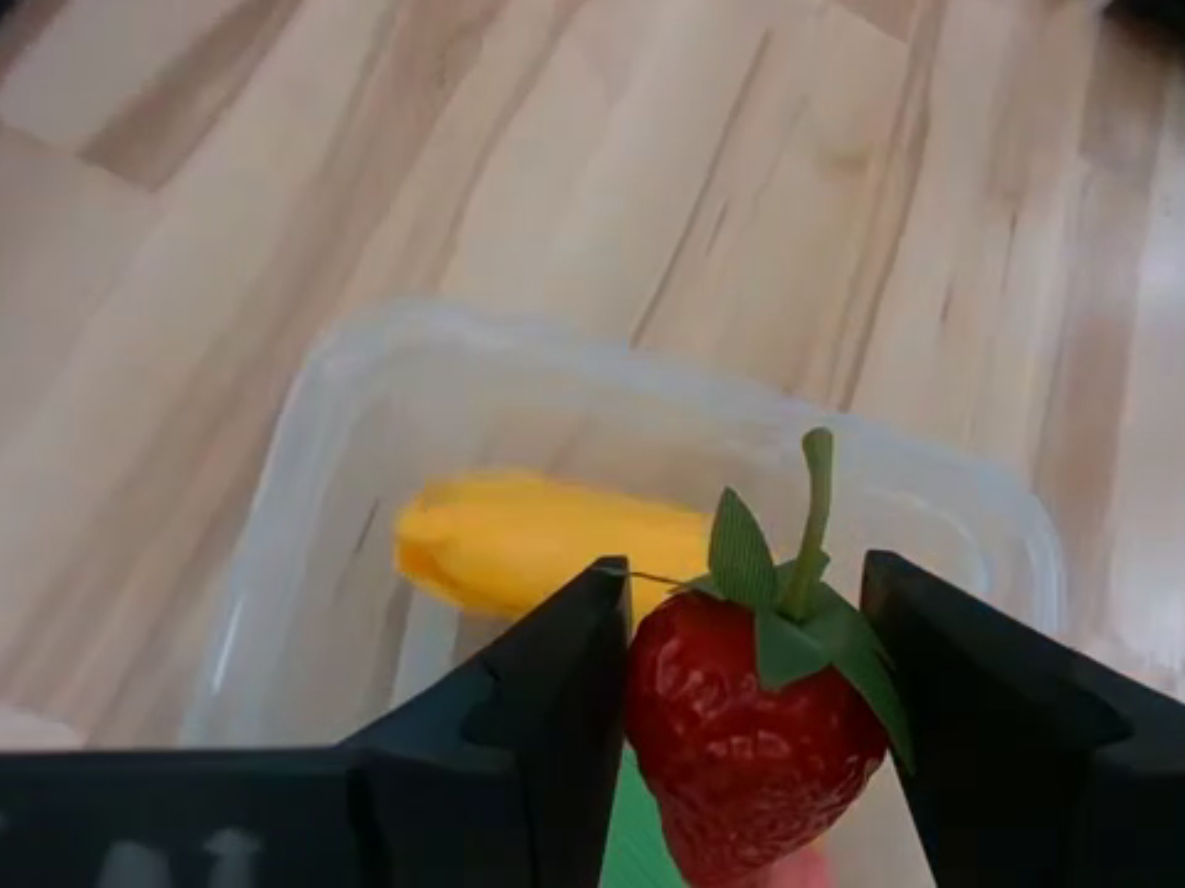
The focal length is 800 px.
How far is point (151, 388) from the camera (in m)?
0.185
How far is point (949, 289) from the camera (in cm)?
28.7
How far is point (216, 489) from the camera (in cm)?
18.5
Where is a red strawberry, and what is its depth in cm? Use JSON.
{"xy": [756, 756], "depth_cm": 8.4}
